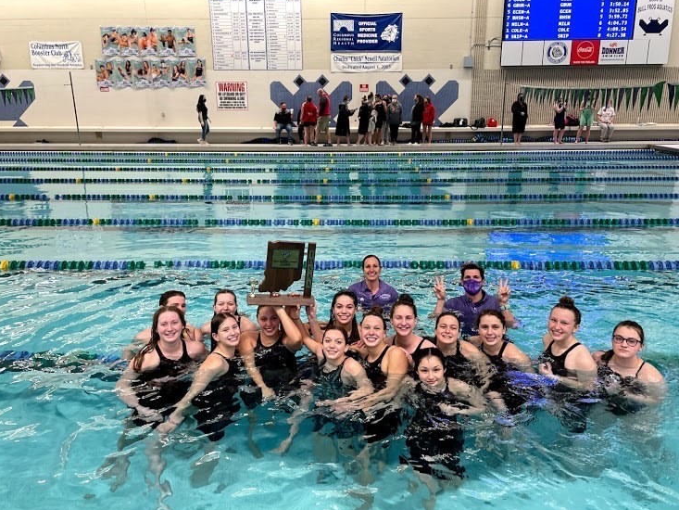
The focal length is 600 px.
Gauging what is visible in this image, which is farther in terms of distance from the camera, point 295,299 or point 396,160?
point 396,160

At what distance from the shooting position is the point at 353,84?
16.5 metres

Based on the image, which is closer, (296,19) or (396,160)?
(396,160)

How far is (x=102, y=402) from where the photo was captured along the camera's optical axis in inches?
132

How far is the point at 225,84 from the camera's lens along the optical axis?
16.5m

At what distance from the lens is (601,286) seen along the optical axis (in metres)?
5.24

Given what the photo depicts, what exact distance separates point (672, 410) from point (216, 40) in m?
15.4

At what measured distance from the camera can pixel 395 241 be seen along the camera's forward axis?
673cm

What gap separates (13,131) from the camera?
54.2 ft

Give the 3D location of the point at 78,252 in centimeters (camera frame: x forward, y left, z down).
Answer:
(628, 271, -2)

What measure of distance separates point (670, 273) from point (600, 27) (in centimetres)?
1248

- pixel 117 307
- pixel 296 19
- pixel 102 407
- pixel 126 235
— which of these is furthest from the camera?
pixel 296 19

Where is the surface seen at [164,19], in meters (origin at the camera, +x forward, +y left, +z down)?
(16.04, 4.63, -6.22)

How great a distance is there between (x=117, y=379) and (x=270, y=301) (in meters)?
1.16

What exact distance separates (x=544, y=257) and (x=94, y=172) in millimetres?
8852

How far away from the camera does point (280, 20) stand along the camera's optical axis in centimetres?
1601

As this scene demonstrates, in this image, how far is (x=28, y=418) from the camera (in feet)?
10.7

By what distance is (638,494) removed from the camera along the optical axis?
2.58 metres

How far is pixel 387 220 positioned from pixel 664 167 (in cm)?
725

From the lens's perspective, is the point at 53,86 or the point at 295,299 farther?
the point at 53,86

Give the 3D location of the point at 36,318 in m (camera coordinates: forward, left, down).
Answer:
(4.62, 2.31, 0.49)

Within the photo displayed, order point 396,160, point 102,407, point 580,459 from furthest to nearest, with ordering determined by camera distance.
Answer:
1. point 396,160
2. point 102,407
3. point 580,459

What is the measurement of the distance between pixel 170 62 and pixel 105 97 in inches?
82.6
